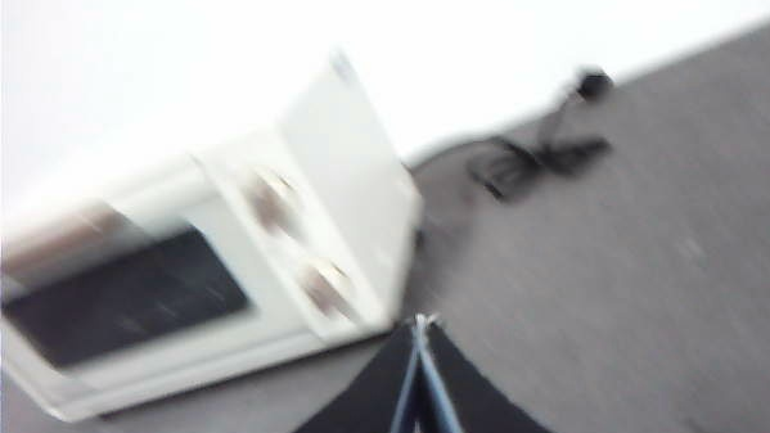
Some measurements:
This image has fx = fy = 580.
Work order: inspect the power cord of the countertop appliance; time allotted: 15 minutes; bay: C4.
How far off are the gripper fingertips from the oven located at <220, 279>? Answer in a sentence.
I'd put it at 0.341 meters.
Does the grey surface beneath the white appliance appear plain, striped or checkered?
Plain
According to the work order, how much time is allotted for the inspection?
15 minutes
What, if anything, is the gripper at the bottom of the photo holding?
Nothing
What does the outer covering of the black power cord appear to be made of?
Rubber or plastic
